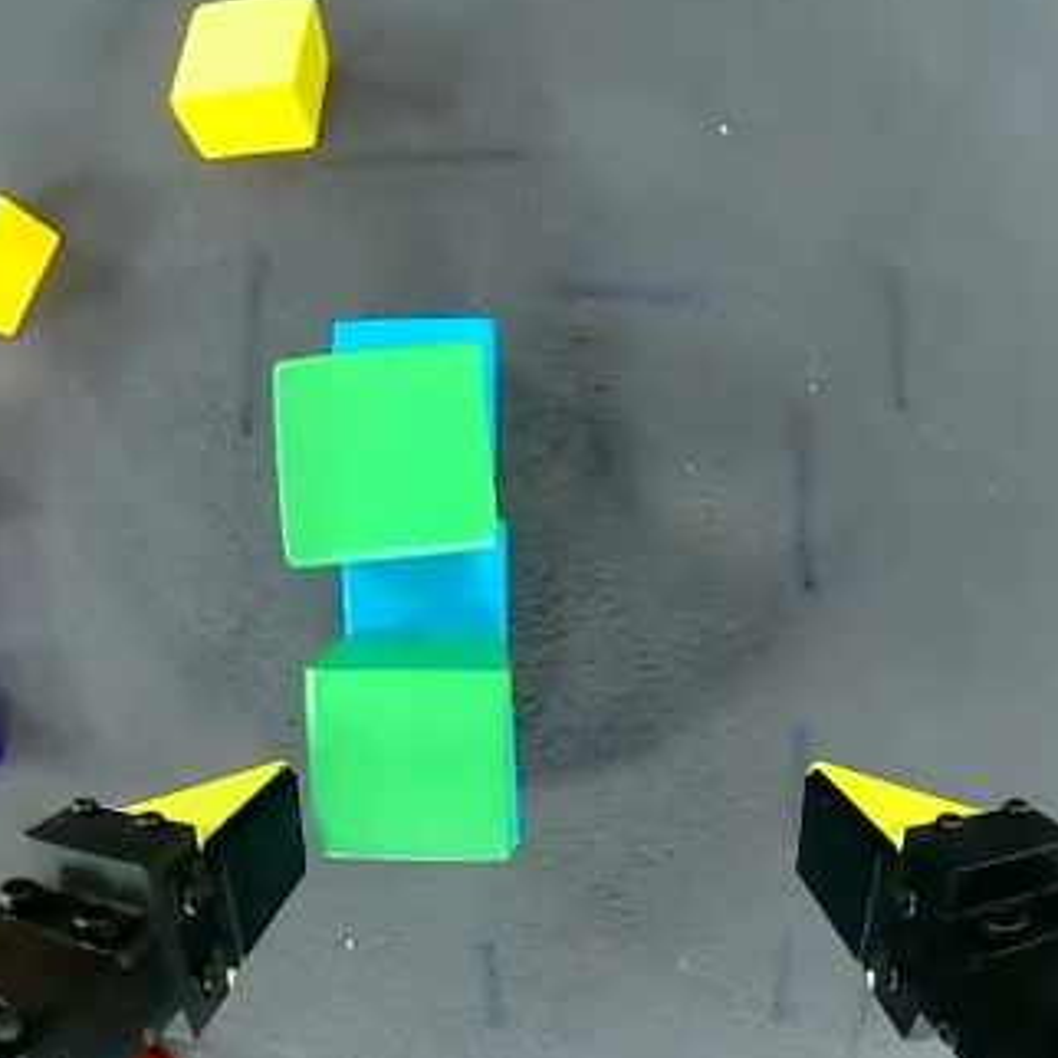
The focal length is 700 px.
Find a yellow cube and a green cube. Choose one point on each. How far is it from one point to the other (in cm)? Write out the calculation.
Yellow cube: at (251, 77), depth ≈ 11.4 cm
Green cube: at (382, 432), depth ≈ 9.2 cm
Offset across the image ≈ 9.4 cm
Depth offset = 11.4 - 9.2 = 2.2 cm
Distance = sqrt(offset across the image^2 + depth offset^2) = sqrt(9.4^2 + 2.2^2) = 9.7 cm
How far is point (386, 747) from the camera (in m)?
0.093
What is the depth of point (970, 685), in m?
0.175
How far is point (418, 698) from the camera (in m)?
0.094
